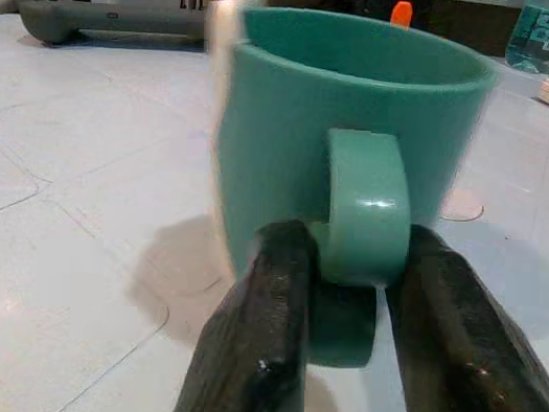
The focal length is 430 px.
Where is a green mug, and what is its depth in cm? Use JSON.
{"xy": [349, 118], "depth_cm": 8.9}
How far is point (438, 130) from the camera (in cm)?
9.8
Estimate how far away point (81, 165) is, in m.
0.235
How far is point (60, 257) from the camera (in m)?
0.175
